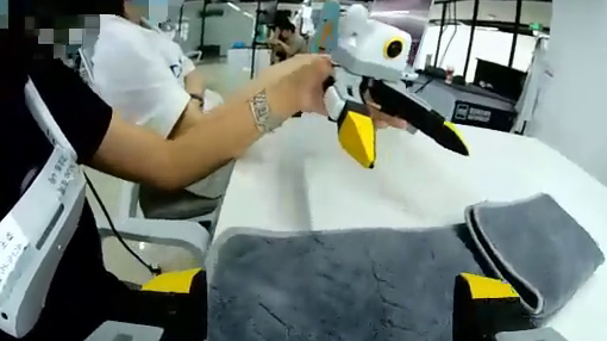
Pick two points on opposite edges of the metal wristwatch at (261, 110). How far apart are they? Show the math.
Physical size ≈ 5.4 cm
Opposite edges: (253, 96), (273, 130)
Size in the image = √((273 − 253)² + (130 − 96)²) = 39 px
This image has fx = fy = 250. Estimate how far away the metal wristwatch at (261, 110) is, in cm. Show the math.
Distance = focal length × physical size ÷ size in the image = 250 × 5.4 ÷ 39 = 34.6 cm
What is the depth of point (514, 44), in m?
2.548
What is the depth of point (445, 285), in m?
0.185
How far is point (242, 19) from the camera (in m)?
5.007
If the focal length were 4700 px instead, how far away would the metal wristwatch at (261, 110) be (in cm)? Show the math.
Distance = focal length × physical size ÷ size in the image = 4700 × 5.4 ÷ 39 = 650.8 cm
